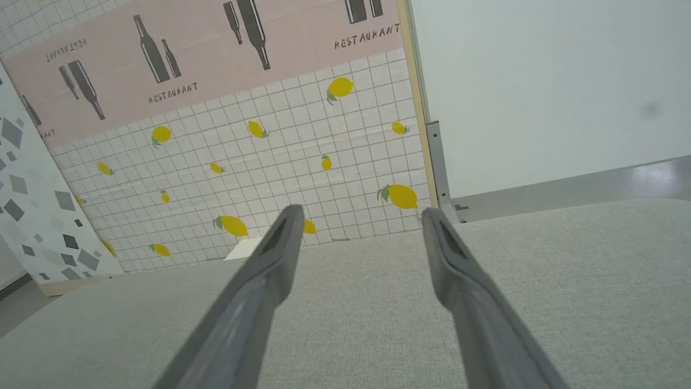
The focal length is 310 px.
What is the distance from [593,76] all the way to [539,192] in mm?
390

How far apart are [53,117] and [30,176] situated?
0.295 m

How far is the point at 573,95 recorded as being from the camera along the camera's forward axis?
90.4 centimetres

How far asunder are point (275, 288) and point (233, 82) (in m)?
0.910

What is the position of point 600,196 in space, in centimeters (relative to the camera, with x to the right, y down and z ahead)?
(86.5, 0.8, 100.4)

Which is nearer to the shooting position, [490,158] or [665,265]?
[665,265]

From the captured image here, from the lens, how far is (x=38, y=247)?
128.2cm

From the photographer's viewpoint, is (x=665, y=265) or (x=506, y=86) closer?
(x=665, y=265)

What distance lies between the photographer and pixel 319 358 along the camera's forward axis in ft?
0.897

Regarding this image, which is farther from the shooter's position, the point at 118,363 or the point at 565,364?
the point at 118,363

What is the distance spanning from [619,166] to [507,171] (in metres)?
0.356

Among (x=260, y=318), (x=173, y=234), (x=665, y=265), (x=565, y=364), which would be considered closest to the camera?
(x=260, y=318)

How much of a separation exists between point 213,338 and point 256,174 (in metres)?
0.958

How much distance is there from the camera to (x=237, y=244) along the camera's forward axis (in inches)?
43.93

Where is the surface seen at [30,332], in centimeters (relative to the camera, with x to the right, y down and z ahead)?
(-49.1, 21.6, 46.9)

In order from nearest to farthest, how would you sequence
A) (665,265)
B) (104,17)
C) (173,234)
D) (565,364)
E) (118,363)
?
(565,364), (665,265), (118,363), (104,17), (173,234)

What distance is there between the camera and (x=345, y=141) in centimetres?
89.6

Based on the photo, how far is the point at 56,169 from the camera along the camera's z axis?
1.088 meters

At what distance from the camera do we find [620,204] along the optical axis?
0.389 meters

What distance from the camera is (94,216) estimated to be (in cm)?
115.7

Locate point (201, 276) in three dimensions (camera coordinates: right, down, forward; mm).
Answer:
(-223, 127, 485)

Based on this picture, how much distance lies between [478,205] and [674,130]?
0.634m

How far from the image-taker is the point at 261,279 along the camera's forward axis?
8.2 centimetres
